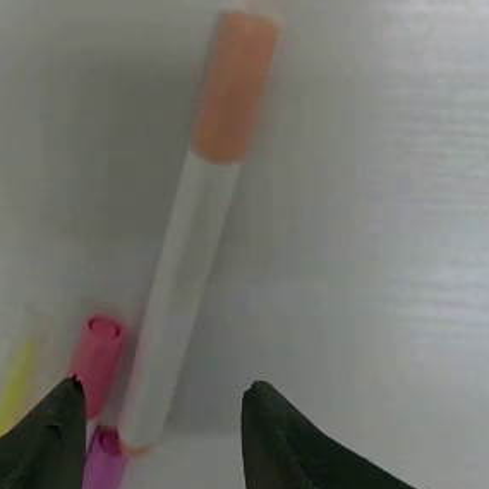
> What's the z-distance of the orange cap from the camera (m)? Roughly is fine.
0.14 metres
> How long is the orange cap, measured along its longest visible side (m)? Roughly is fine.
0.03 metres
